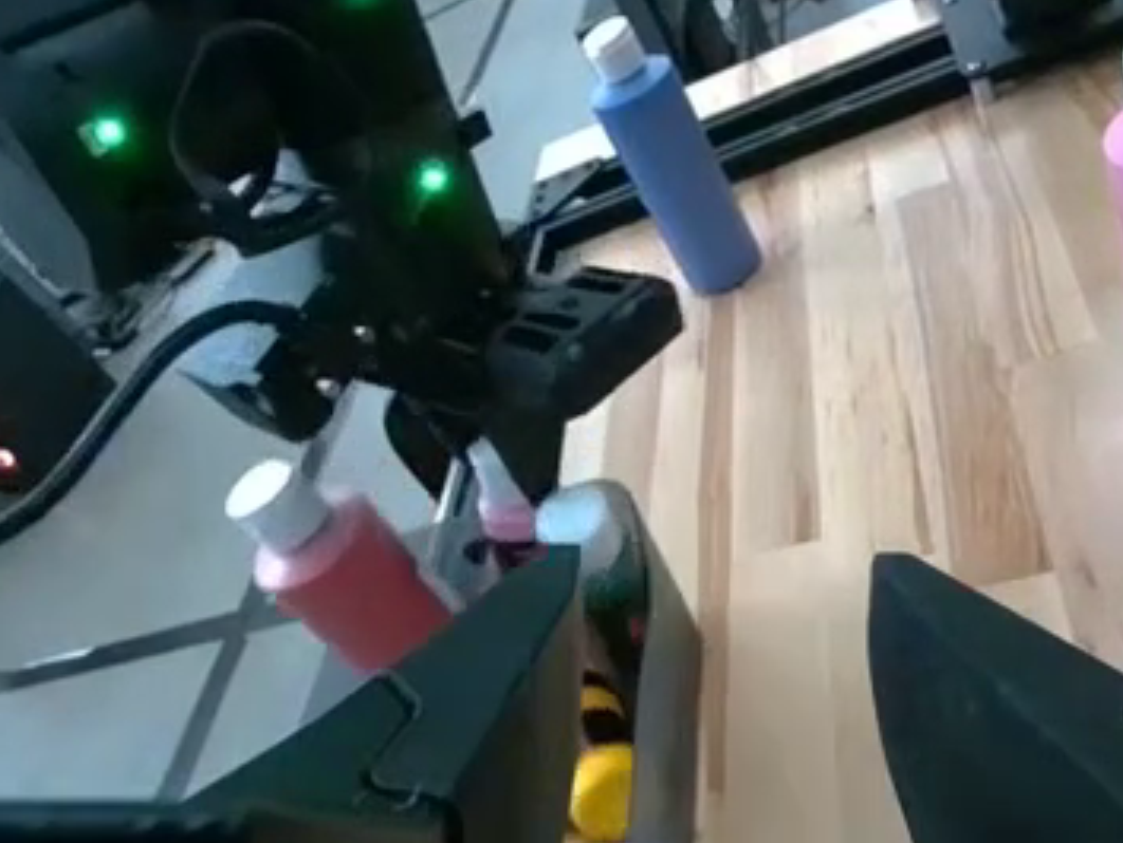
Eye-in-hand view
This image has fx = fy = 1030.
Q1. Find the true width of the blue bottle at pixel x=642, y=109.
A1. 4.8 cm.

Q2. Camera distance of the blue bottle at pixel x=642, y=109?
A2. 55.1 cm.

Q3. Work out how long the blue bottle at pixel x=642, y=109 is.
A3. 16.7 cm.

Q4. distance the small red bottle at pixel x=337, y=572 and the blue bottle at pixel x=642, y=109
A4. 31.8 cm.

